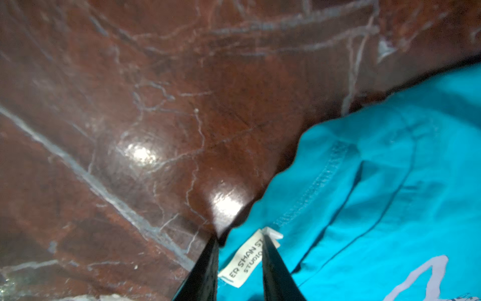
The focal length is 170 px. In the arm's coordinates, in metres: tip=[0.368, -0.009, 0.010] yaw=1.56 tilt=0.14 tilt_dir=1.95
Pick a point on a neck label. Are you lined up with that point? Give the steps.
Neck label: at (243, 266)
Spot straight below the gripper: (238, 247)
Gap right in the image: about 0.003 m
Gap up in the image: about -0.015 m
Image right, in the arm's axes = (cos(yaw), sin(yaw)) = (cos(1.56), sin(1.56)) = (0.011, 1.000)
Image up, in the arm's axes = (-sin(yaw), cos(yaw)) = (-1.000, 0.011)
Move = gap right * image right + gap up * image up = 0.003 * (0.011, 1.000) + (-0.015) * (-1.000, 0.011) = (0.015, 0.003) m
New position = tip + move = (0.368, -0.009) + (0.015, 0.003) = (0.383, -0.006) m
Distance to move = sqrt(0.015^2 + 0.003^2) = 0.015 m
Lined up (within 0.02 m)? 0.015 < 0.02, so yes
